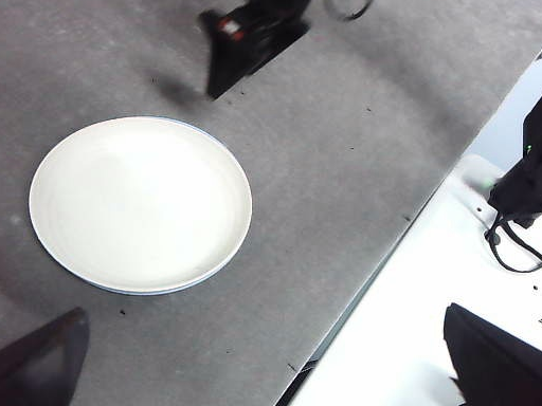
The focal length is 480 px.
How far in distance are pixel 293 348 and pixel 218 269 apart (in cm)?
10.0

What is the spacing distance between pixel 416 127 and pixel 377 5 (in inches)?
9.34

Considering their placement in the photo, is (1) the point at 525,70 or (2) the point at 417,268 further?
(1) the point at 525,70

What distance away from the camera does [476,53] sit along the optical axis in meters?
0.73

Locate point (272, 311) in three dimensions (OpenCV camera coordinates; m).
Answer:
(0.001, 0.103, 0.455)

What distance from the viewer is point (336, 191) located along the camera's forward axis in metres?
0.54

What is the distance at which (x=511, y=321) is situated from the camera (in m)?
0.50

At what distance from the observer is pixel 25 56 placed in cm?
54.7

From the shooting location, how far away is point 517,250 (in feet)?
1.80

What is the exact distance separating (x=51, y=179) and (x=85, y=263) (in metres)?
0.09

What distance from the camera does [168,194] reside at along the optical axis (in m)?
0.49

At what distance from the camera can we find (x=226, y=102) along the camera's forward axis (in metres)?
0.57

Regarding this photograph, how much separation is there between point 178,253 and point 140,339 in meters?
0.09

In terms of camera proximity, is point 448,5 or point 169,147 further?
point 448,5

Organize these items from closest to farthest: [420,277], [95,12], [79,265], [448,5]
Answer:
1. [79,265]
2. [420,277]
3. [95,12]
4. [448,5]

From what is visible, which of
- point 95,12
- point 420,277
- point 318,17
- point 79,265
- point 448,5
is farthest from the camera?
point 448,5

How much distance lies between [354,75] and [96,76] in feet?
1.07

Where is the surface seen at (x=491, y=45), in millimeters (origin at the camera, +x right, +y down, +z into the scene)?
(341, -244, 750)

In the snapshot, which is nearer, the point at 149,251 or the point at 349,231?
the point at 149,251

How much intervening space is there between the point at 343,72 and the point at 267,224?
10.43 inches

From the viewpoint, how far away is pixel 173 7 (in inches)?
25.19

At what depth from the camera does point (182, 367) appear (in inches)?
16.23

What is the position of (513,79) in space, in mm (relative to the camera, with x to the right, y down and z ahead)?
(360, -183, 719)
